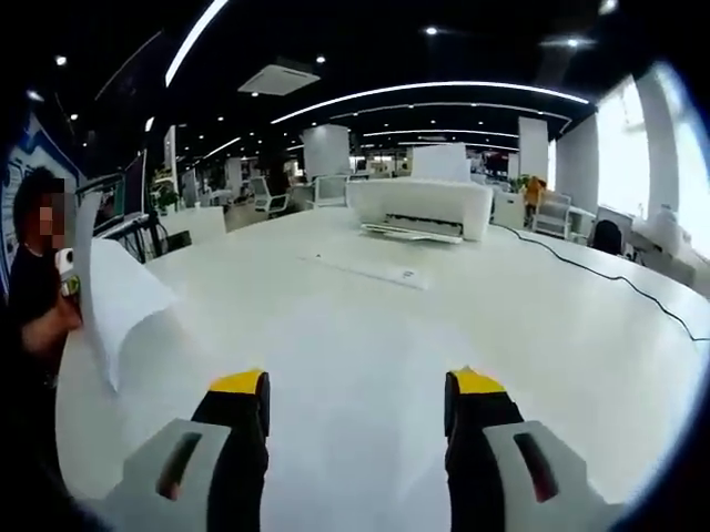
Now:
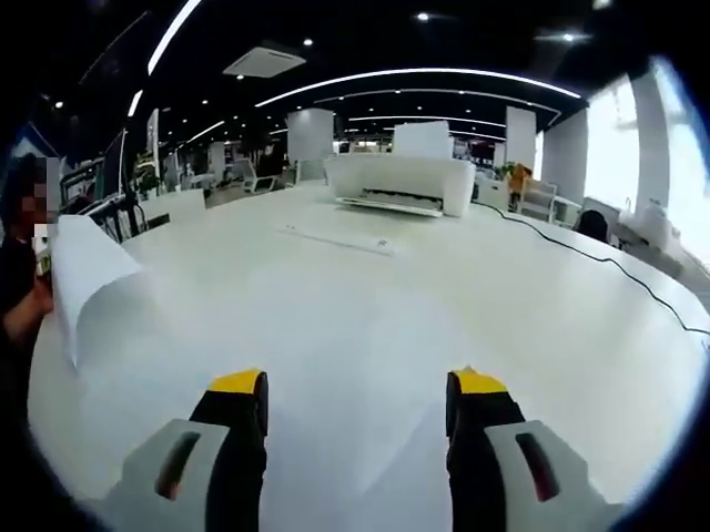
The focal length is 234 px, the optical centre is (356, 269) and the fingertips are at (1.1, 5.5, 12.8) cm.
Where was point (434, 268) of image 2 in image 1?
[456, 299]
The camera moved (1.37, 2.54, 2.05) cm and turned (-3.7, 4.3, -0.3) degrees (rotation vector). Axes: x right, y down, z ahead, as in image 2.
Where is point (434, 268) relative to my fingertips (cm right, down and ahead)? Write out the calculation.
Same point in image 1: (456, 299)
Lens distortion: too large to triangulate
Estimated depth ≈ 30.0 cm
Right of the camera ≈ 10.4 cm
Down from the camera ≈ 0.0 cm
Offset = (right, down, depth) - fingertips = (10.4, 0.0, 30.0) - (1.1, 5.5, 12.8) = (9.3, -5.5, 17.2) cm
Would the fingertips close on that exact spot? no
